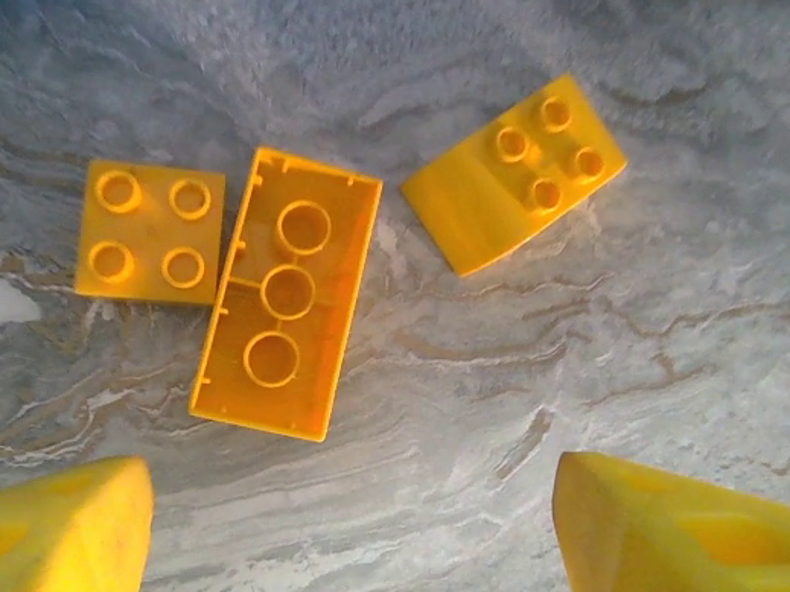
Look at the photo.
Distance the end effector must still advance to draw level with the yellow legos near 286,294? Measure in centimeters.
5.7

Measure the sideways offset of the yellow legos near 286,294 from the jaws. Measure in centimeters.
1.5 left

